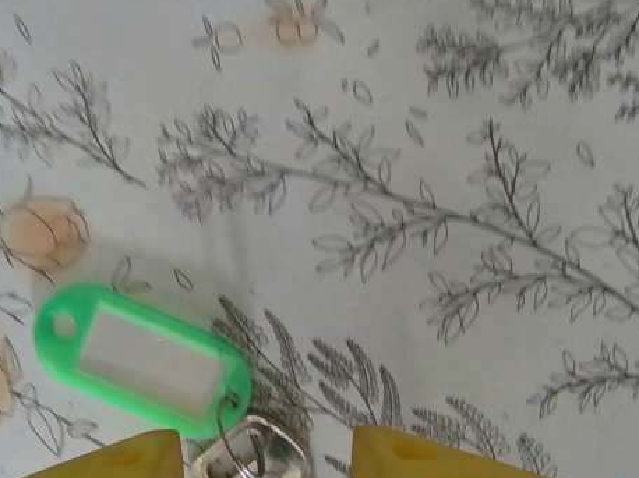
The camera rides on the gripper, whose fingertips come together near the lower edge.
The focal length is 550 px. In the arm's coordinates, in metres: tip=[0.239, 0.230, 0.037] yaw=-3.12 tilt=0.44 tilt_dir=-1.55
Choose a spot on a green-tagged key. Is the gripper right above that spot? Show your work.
Green-tagged key: pixel (148, 360)
Where the gripper would land: (267, 410)
Offset right in the image ≈ -0.026 m
Offset up in the image ≈ 0.013 m
Image right, in the arm's axes = (cos(yaw), sin(yaw)) = (cos(-3.12), sin(-3.12)) = (-1.000, -0.022)
Image up, in the arm's axes = (-sin(yaw), cos(yaw)) = (0.022, -1.000)
Move = offset right × image right + offset up × image up = -0.026 × (-1.000, -0.022) + 0.013 × (0.022, -1.000) = (0.026, -0.012) m
Target = tip + move = (0.239, 0.230) + (0.026, -0.012) = (0.265, 0.218) m
Distance to move = √(0.026² + (-0.012)²) = 0.029 m
Lined up (within 0.02 m)? 0.029 ≥ 0.02, so no
